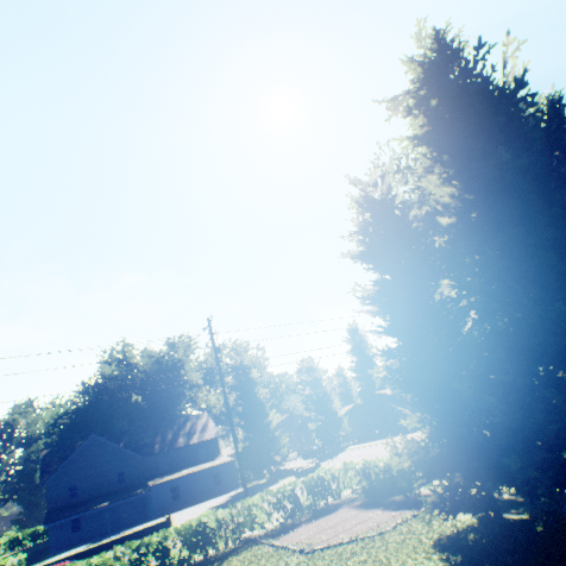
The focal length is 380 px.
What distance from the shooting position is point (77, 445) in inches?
1999

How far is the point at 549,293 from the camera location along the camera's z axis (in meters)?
8.01

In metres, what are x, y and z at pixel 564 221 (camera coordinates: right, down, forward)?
(6.02, -1.30, 7.77)

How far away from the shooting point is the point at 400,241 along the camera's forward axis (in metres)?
12.9

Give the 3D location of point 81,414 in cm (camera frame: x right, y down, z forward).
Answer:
(-3283, 2177, 6413)

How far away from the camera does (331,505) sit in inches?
767

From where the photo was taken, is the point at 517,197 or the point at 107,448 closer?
the point at 517,197

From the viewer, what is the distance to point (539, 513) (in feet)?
32.9

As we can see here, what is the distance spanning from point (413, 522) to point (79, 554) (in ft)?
86.6

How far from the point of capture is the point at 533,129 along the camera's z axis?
32.4 ft

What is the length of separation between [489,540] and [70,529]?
49314 mm

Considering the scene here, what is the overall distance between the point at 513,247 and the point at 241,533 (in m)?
17.1

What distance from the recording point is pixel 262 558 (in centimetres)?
1415

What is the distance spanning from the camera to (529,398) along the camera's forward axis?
877 cm

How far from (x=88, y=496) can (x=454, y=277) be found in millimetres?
50952

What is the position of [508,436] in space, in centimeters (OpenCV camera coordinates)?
(605, 413, 954)

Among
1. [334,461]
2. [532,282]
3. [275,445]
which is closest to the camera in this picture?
[532,282]

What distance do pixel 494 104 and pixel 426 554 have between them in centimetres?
1234

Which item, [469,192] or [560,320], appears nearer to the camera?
[560,320]

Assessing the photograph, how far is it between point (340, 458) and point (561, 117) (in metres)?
42.8

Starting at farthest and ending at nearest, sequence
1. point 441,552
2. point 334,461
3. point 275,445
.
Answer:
1. point 275,445
2. point 334,461
3. point 441,552

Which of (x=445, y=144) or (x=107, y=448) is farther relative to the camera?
(x=107, y=448)

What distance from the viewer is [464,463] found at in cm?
1119
